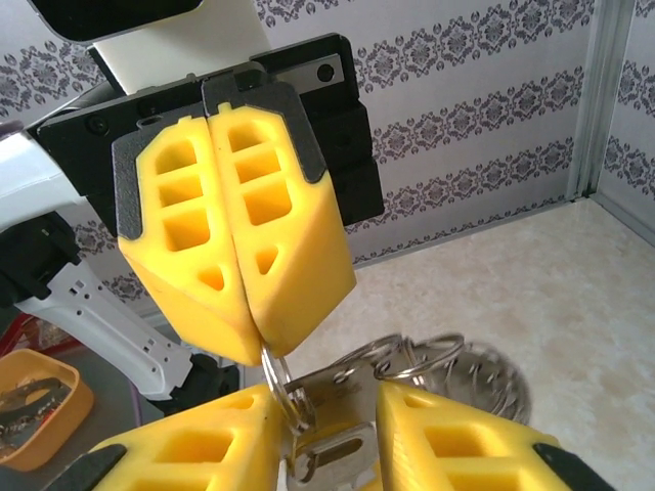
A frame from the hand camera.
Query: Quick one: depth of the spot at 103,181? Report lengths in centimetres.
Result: around 13.1 cm
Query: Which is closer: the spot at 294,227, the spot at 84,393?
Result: the spot at 294,227
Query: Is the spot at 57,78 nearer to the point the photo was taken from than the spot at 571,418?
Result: no
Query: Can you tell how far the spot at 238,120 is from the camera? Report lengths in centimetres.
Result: around 10.6 cm
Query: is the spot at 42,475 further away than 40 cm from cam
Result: yes
